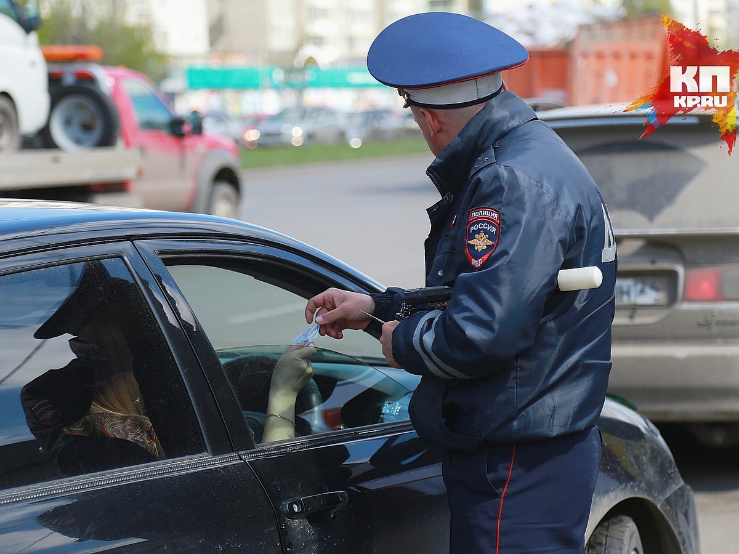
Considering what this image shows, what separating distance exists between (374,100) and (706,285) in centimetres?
7194

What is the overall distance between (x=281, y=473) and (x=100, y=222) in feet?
2.20

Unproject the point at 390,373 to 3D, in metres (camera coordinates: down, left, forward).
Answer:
(0.28, -0.06, 2.70)

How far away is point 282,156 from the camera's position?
28.3m

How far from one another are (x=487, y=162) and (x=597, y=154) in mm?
2579

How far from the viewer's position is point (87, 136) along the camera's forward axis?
988 cm

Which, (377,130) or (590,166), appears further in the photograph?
(377,130)

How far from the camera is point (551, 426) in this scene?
6.53ft

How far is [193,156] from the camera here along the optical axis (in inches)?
463

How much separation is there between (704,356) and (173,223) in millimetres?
2904

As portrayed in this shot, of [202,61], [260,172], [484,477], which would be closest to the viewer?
[484,477]

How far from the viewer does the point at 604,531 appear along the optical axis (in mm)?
2691

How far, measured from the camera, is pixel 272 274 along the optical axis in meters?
2.40

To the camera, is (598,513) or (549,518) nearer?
(549,518)

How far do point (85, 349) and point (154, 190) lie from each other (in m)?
9.42

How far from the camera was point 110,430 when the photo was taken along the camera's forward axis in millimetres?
1864

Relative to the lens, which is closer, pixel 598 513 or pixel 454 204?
pixel 454 204

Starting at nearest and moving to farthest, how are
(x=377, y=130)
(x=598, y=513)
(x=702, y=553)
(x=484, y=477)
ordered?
(x=484, y=477)
(x=598, y=513)
(x=702, y=553)
(x=377, y=130)

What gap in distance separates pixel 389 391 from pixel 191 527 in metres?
0.93

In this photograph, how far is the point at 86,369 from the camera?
6.14ft

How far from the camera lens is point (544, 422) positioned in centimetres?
198

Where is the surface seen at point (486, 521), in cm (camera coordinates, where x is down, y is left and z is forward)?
(53, -26, 202)

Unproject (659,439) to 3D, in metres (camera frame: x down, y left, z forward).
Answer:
(0.53, -0.95, 3.03)
